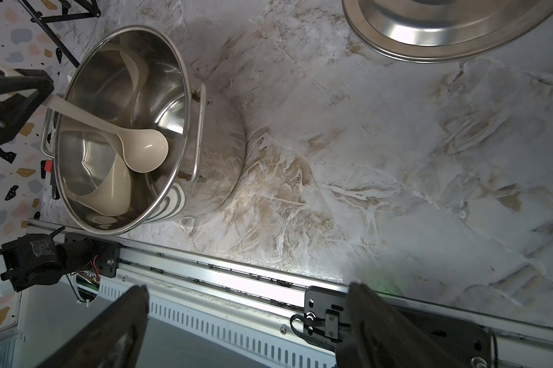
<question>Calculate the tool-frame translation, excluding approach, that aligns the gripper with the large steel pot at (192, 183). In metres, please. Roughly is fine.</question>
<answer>It's 0.07m left and 0.05m down.</answer>
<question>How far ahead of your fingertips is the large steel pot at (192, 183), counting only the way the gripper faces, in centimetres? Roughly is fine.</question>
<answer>The large steel pot at (192, 183): 17cm.</answer>
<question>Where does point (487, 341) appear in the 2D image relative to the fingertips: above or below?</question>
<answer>In the 2D image, point (487, 341) is below the fingertips.</answer>
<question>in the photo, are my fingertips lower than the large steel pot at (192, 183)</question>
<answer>Yes.</answer>
